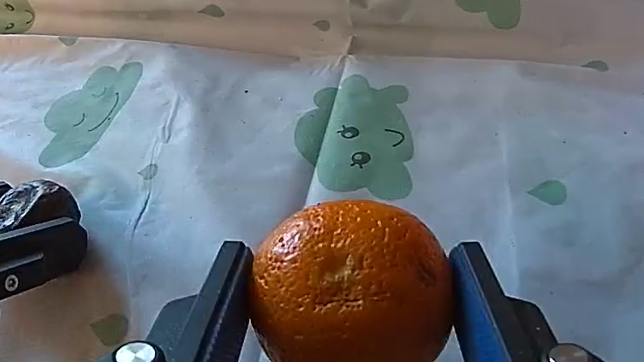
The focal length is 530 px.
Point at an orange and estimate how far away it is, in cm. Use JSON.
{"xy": [349, 296], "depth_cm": 9.7}
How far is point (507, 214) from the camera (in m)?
0.171
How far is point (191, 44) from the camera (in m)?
0.249
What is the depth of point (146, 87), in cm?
22.8
